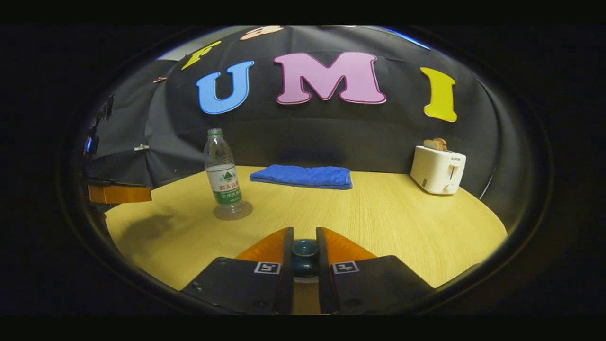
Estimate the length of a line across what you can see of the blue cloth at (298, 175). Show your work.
Real span: about 33.7 cm
Edges: (252, 173), (350, 178)
Span in pixels = sqrt((350 - 252)^2 + (178 - 173)^2) = 98 px
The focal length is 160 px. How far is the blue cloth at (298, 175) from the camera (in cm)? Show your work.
Distance = focal length * real span / span in pixels = 160 * 33.7 / 98 = 55.0 cm
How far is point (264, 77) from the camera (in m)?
0.437
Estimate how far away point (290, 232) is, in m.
0.133
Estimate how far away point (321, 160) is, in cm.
62.0
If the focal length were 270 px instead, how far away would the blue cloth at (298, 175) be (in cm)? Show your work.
Distance = focal length * real span / span in pixels = 270 * 33.7 / 98 = 92.8 cm
